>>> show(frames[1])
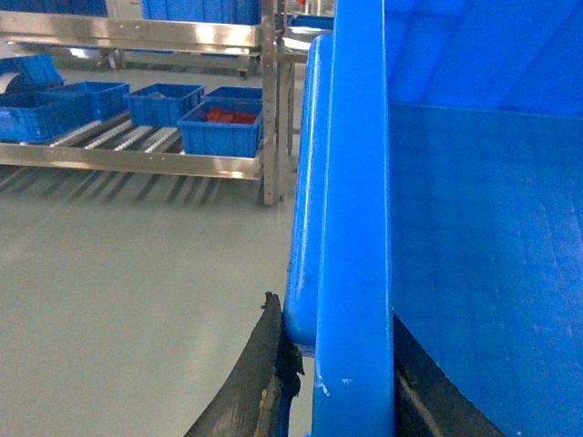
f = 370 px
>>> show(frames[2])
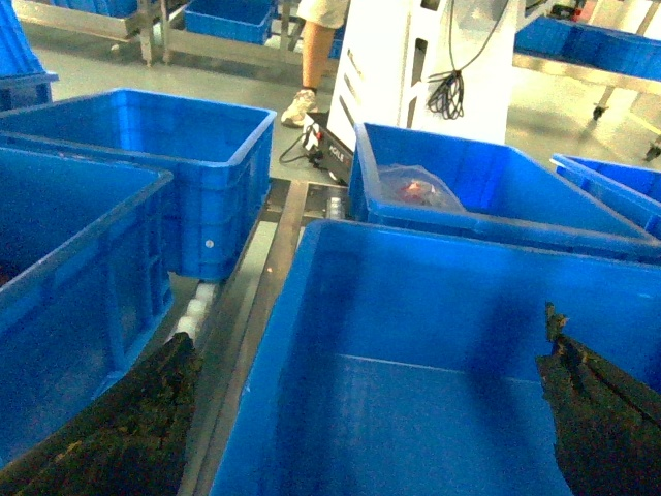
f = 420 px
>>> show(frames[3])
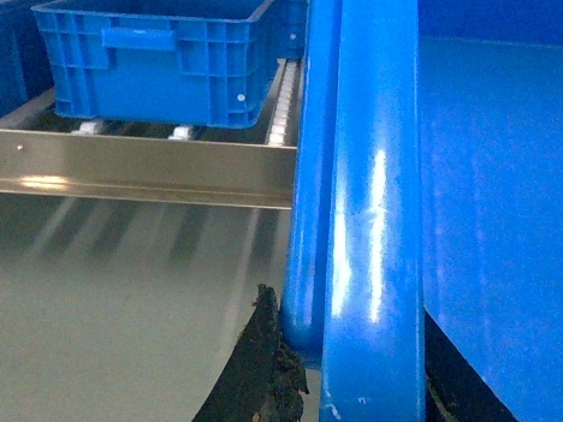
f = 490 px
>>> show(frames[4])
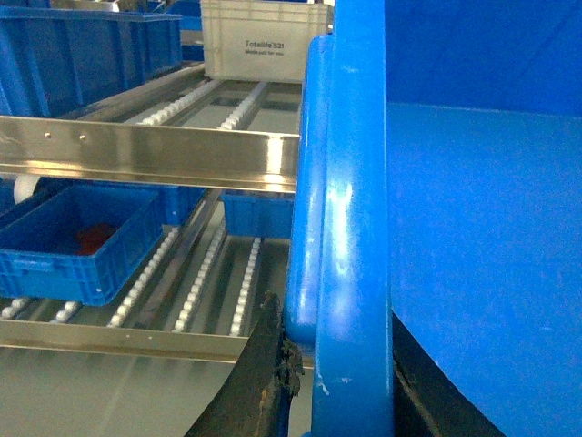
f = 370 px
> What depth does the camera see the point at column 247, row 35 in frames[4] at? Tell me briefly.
Estimated at 119.3 cm.
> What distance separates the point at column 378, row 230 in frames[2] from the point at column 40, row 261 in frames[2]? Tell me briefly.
Around 26.2 cm, point to point.
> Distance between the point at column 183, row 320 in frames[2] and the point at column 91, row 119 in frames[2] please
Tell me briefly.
Around 50.1 cm.
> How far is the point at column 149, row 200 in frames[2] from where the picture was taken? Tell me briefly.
41.8 cm from the camera.
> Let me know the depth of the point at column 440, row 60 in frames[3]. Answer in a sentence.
It's about 28.4 cm away.
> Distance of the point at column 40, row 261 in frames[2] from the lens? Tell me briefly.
Close to 26.9 cm.
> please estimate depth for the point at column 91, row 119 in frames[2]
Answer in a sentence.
The camera is 76.6 cm from the point at column 91, row 119 in frames[2].
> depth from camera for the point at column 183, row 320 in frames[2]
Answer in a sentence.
It's 50.9 cm away.
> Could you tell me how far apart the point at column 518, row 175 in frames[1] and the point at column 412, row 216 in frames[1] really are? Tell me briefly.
Around 9.4 cm, point to point.
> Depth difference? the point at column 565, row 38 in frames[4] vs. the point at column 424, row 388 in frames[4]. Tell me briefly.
About 15.5 cm further away.
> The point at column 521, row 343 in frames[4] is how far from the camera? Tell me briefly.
Close to 22.9 cm.
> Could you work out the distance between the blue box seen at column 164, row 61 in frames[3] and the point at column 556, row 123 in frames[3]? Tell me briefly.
Roughly 58.9 cm.
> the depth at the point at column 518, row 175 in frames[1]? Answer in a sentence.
The depth is 27.8 cm.
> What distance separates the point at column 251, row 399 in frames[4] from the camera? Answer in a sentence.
It's about 7.0 cm away.
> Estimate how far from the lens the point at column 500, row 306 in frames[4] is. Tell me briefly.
Close to 23.7 cm.
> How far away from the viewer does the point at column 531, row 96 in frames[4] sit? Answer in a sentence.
It's roughly 27.8 cm from the lens.
